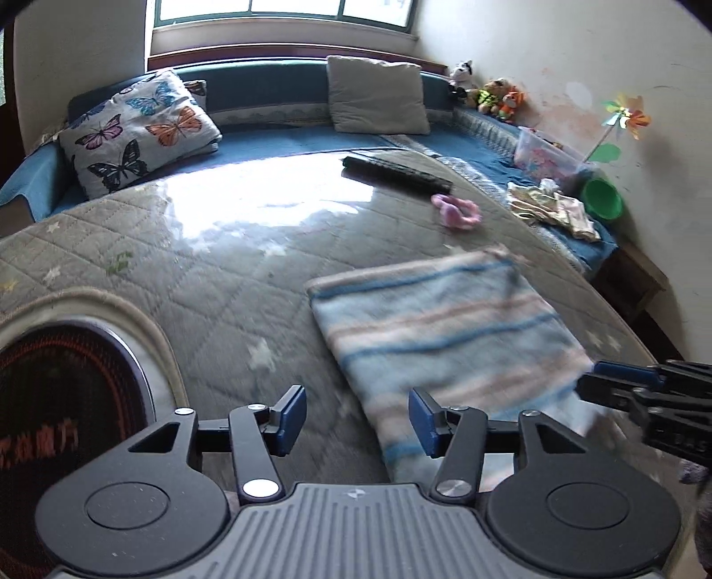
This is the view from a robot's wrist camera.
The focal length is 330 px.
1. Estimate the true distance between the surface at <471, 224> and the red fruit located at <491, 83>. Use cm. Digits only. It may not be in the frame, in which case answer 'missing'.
missing
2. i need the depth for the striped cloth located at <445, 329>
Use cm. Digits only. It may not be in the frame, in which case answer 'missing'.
23.2
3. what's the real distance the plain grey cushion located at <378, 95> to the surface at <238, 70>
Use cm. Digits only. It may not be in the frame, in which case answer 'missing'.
77.3
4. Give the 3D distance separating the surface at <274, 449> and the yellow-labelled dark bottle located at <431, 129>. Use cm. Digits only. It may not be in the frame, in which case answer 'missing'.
missing
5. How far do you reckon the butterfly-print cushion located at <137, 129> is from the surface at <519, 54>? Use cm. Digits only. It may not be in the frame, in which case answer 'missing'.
214.5
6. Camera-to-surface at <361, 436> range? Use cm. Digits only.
19.6
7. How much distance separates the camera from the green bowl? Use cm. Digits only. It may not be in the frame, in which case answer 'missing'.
130.5
